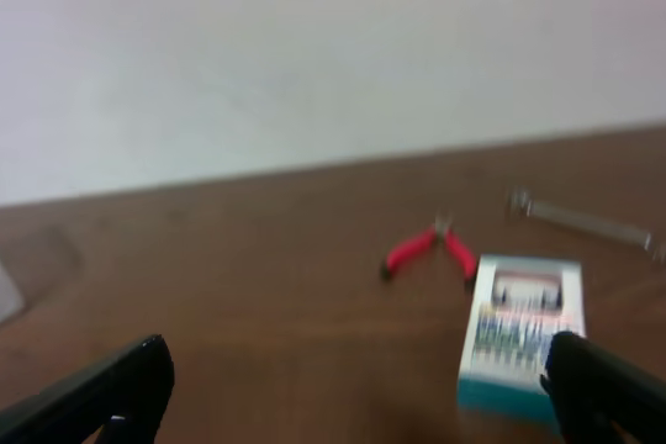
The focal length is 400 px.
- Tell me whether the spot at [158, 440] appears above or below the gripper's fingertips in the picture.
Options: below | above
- below
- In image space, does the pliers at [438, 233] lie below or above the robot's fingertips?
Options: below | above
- above
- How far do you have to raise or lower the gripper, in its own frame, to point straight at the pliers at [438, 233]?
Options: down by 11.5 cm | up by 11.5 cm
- down by 11.5 cm
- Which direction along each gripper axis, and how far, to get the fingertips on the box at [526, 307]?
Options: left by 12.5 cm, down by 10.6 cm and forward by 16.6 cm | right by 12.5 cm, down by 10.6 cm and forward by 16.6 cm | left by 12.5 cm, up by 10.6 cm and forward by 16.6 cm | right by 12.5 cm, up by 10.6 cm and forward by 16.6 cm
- right by 12.5 cm, down by 10.6 cm and forward by 16.6 cm
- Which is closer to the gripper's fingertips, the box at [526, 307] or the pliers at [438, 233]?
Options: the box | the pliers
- the box
